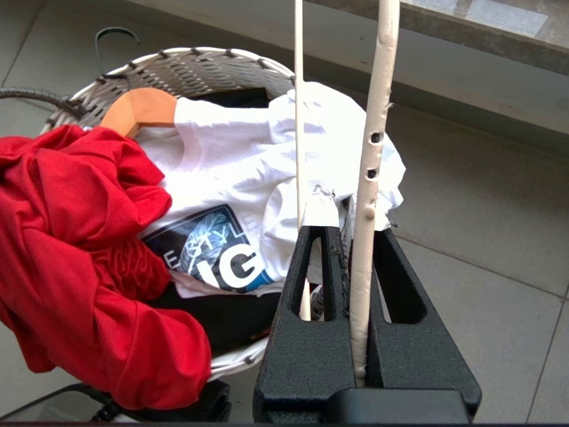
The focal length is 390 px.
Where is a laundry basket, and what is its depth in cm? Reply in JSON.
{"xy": [191, 72], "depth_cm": 44.0}
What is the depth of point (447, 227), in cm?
68.3
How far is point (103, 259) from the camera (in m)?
0.335
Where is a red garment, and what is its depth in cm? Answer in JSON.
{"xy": [58, 194], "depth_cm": 33.0}
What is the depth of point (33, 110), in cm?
82.3
